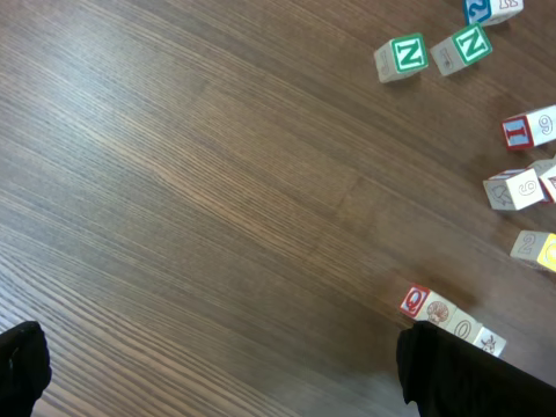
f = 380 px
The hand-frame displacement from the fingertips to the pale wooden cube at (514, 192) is 10.1 inches to the right, 2.4 inches down and 9.3 inches forward.
